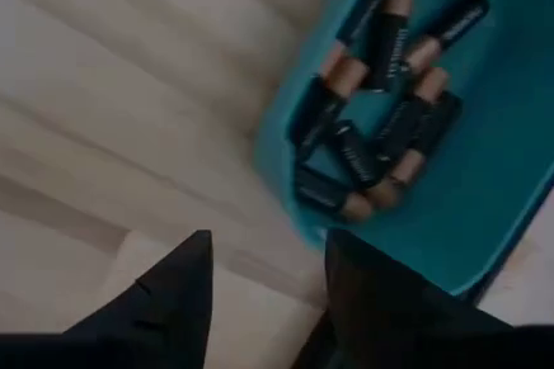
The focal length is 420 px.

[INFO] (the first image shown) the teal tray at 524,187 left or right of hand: right
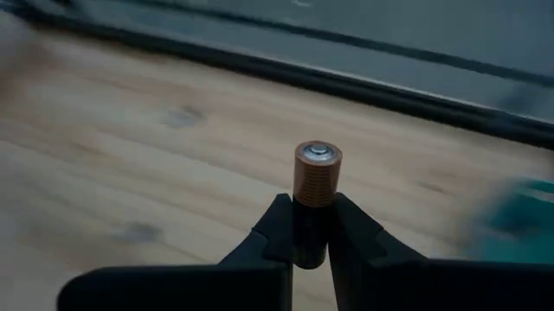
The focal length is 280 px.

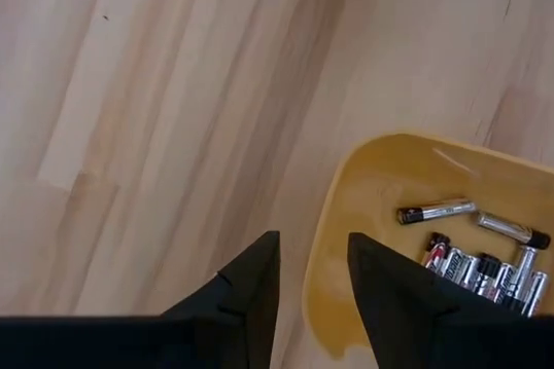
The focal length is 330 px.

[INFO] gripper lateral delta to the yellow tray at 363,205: right 1.5 in
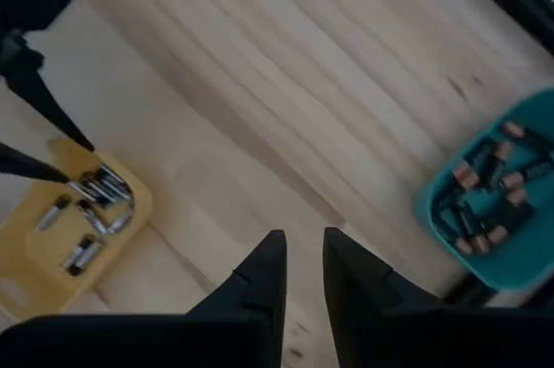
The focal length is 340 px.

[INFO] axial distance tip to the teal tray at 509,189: 7.4 in
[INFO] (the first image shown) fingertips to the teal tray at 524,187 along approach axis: 2.3 in
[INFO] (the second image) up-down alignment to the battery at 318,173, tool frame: up 0.9 in
